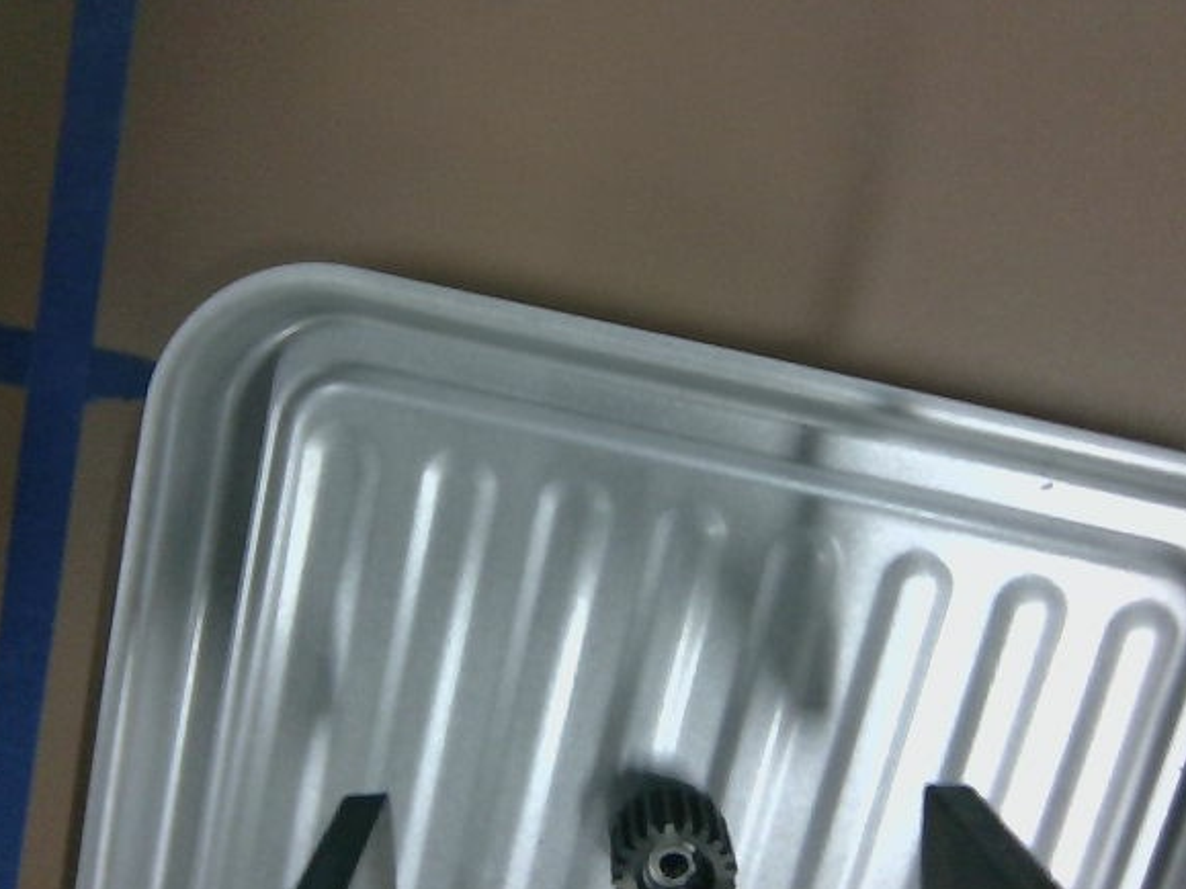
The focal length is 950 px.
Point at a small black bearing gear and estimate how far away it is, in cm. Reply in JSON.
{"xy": [670, 849], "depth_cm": 16.4}
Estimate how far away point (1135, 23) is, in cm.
15.0
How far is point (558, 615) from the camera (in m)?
0.17
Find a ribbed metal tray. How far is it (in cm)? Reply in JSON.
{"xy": [480, 558], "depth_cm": 16.5}
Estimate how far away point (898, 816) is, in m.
0.17
